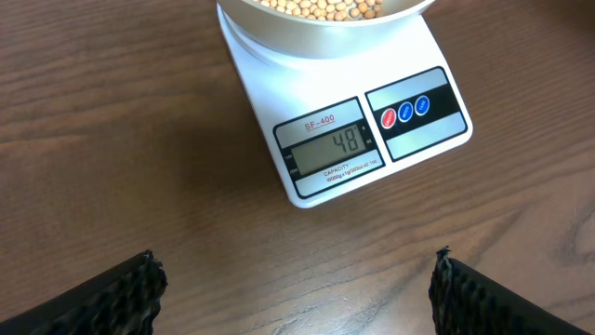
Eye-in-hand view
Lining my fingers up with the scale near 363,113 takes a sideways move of 2 inches right.
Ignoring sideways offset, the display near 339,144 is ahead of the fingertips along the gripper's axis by 5 inches.
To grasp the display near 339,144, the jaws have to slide right.
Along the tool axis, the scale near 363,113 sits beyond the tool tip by 6 inches.
